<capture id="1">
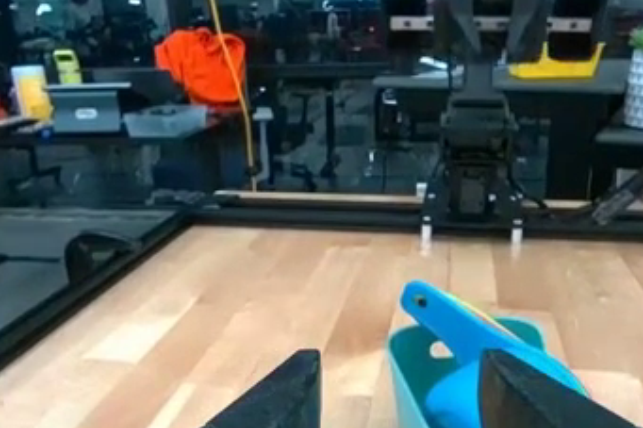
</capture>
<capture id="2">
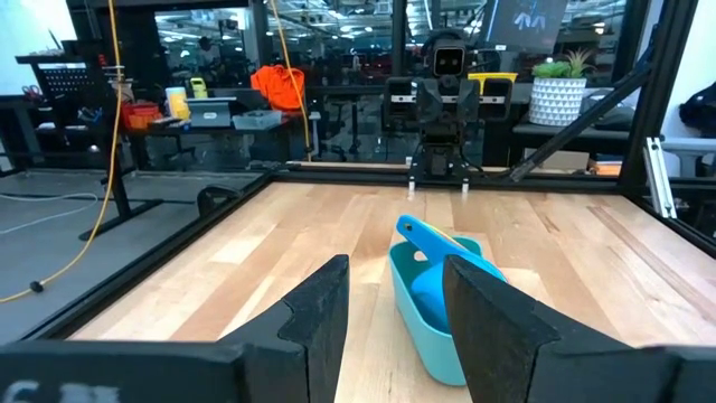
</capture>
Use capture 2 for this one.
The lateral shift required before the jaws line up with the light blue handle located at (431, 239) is 5.6 cm right.
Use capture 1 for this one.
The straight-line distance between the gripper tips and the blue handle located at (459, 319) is 24.6 cm.
